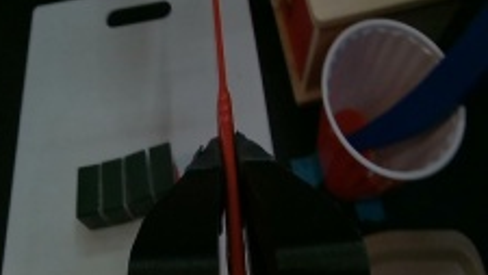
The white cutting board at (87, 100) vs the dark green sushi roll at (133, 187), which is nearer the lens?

It looks like the dark green sushi roll is nearer.

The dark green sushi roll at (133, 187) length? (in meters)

Approximately 0.093 meters.

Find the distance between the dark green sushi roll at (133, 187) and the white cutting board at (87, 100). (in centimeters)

Around 13.0 centimeters.

